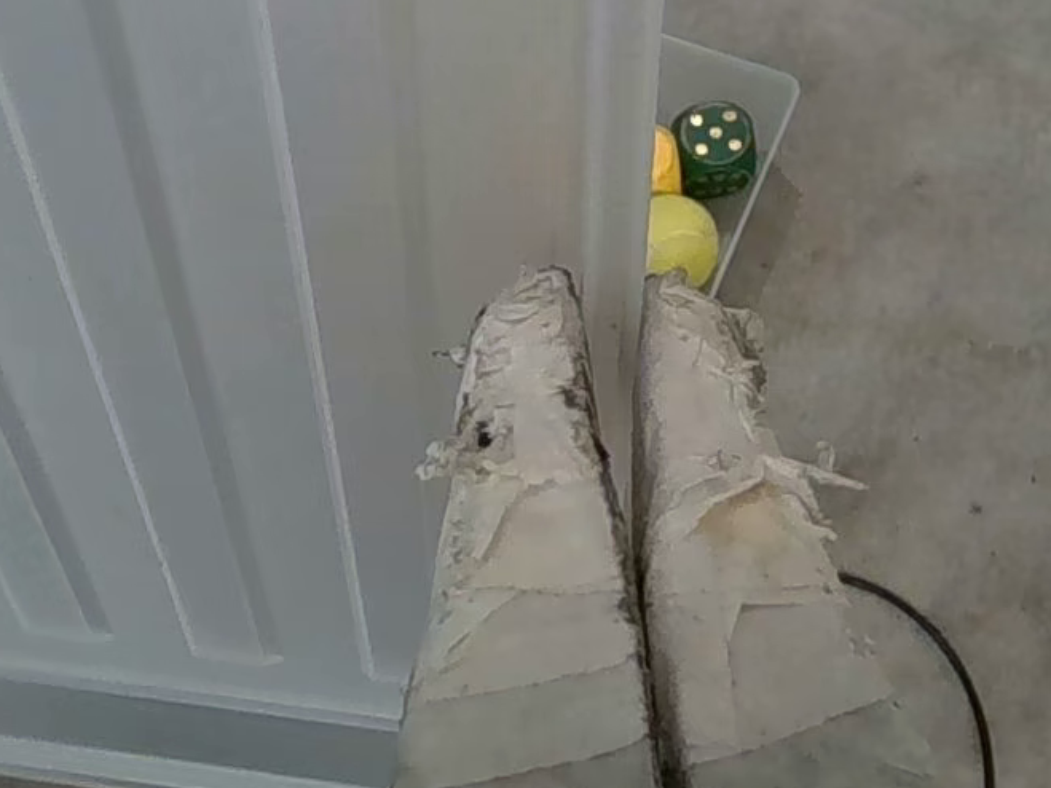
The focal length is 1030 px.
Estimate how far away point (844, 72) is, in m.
0.716
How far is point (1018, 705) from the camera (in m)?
0.587
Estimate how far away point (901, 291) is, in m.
0.666
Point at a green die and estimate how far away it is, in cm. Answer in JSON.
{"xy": [715, 128], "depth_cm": 65.1}
